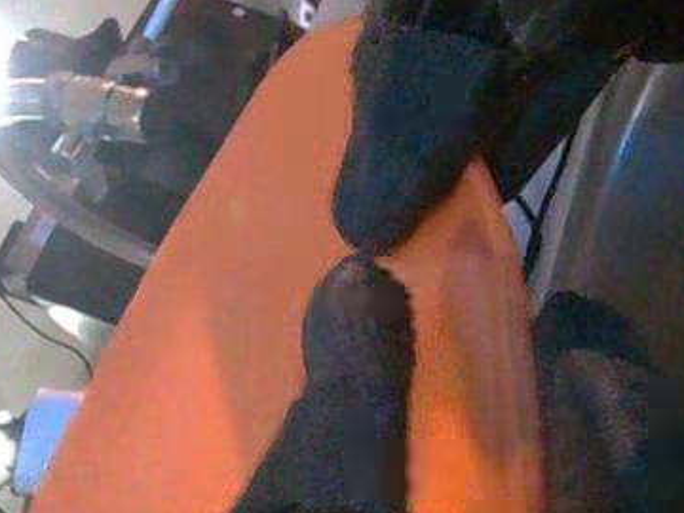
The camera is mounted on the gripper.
Tell me the depth offset from point column 555, row 390 to point column 597, row 285.
(1) 13.9 cm
(2) 23.3 cm
(3) 39.0 cm
-> 3
Tell me the depth offset from point column 515, row 101 to point column 631, row 227.
(1) 21.3 cm
(2) 36.0 cm
-> 2
Tell me the depth offset from point column 363, row 276 to point column 418, row 164.
-> 2.5 cm
Tell me the distance from the viewpoint to point column 589, row 168.
(1) 93.8 cm
(2) 52.5 cm
(3) 167.6 cm
-> 2
